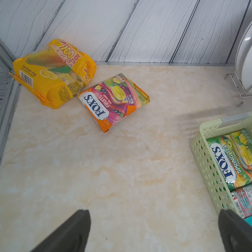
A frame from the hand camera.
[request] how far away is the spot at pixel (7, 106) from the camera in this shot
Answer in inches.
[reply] From the lens, the spot at pixel (7, 106) is about 17.5 in away.
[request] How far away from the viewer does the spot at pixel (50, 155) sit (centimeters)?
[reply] In this image, the depth of the spot at pixel (50, 155) is roughly 35.3 cm.
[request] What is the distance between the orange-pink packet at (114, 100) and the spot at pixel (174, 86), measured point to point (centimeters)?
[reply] Between the orange-pink packet at (114, 100) and the spot at pixel (174, 86), the distance is 20.4 cm.
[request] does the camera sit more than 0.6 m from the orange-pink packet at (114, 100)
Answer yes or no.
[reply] no
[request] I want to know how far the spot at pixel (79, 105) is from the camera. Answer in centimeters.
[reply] In camera coordinates, the spot at pixel (79, 105) has a depth of 41.5 cm.
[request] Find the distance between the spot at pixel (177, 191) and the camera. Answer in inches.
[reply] In this image, the depth of the spot at pixel (177, 191) is roughly 11.9 in.
